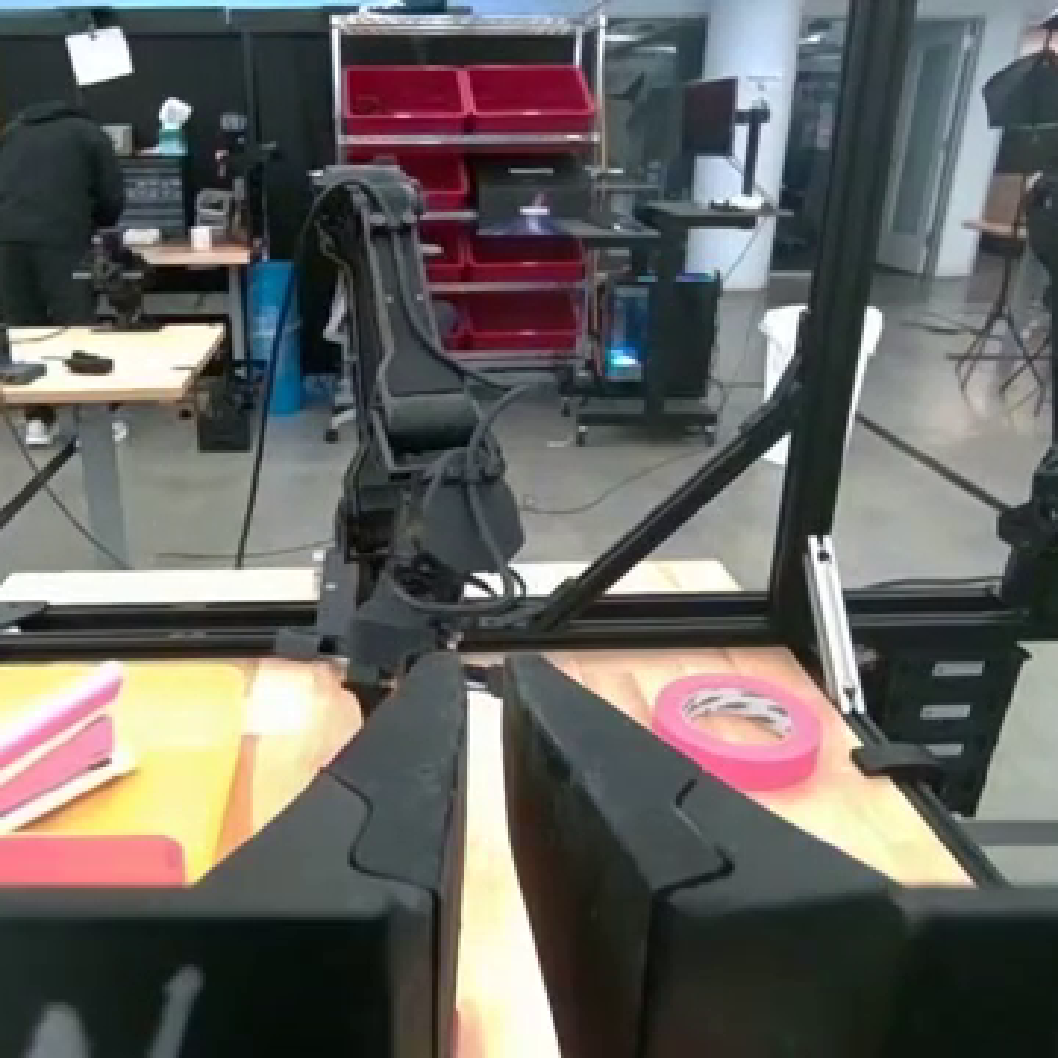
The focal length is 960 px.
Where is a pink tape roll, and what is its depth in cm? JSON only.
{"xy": [756, 765], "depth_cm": 66.3}
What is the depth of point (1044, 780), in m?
1.979
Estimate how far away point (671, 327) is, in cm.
370.7
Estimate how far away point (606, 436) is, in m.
4.027
